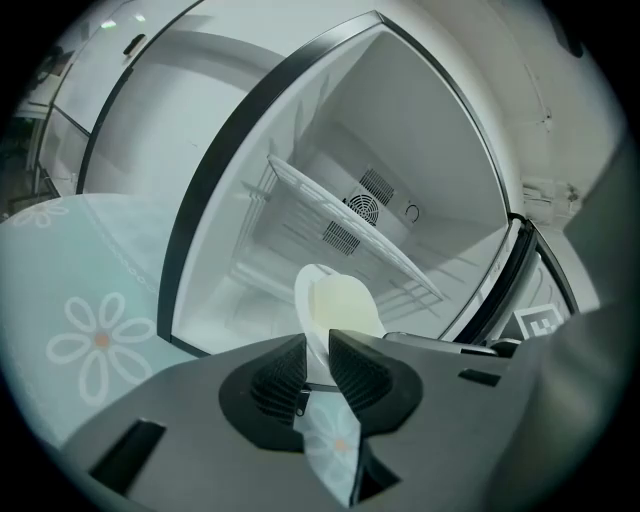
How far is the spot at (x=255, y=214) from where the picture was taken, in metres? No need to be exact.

0.23

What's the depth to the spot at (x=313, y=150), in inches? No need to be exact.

10

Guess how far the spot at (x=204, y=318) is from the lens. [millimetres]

168

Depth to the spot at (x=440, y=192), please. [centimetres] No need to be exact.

26

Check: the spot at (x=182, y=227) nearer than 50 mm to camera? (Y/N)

N.

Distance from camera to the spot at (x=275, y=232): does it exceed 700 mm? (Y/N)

N.

